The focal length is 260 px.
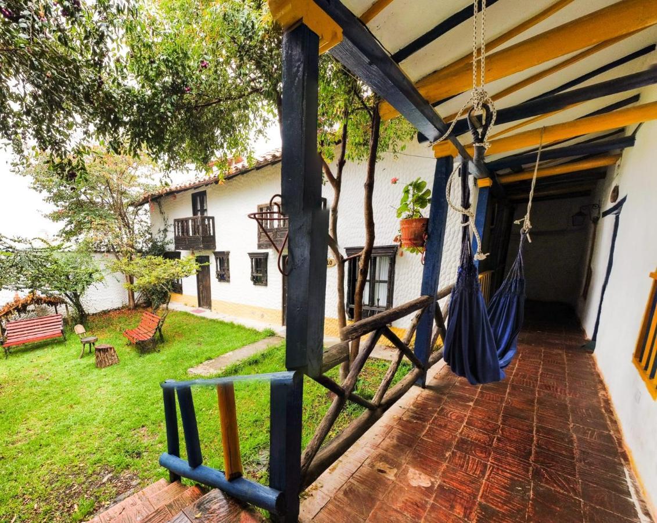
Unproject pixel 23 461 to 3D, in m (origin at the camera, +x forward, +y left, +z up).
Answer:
(2.62, 3.13, -2.05)

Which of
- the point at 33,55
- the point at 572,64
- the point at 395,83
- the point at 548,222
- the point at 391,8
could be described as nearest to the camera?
the point at 391,8

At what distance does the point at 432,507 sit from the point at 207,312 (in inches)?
339

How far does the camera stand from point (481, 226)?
3.59m

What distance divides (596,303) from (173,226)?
1138cm

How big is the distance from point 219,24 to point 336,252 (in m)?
2.32

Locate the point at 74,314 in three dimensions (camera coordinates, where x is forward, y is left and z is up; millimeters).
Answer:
(7590, 7573, -1565)

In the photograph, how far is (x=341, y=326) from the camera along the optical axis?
3160 millimetres

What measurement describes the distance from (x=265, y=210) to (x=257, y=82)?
475 cm

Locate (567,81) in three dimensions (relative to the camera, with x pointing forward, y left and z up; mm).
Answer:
(2021, -1893, 1425)

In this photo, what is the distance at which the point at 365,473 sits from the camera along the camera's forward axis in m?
1.51

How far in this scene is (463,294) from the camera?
5.79 ft

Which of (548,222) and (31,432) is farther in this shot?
(548,222)

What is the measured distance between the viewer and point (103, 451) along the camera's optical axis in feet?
8.87

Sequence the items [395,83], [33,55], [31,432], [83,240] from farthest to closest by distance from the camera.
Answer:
[83,240] > [31,432] > [33,55] > [395,83]

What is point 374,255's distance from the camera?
5.25m

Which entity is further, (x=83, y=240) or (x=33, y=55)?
(x=83, y=240)

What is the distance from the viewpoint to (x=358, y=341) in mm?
3051

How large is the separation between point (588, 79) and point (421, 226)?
165 centimetres

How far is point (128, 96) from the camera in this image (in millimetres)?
2379

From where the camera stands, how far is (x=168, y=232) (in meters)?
9.86

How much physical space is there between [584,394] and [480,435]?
133 centimetres

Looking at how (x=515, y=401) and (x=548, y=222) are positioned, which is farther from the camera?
(x=548, y=222)
